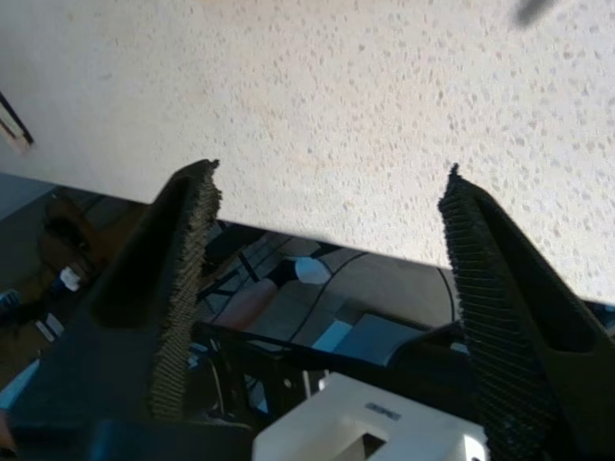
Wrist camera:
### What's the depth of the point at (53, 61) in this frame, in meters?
approximately 0.458 m

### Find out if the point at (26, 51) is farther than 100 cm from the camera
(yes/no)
no

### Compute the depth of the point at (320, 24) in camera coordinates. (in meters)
approximately 0.280 m

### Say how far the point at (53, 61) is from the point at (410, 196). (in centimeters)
approximately 36.1 cm

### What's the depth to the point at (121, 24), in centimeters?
approximately 36.5 cm

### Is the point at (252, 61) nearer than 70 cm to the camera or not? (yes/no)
yes

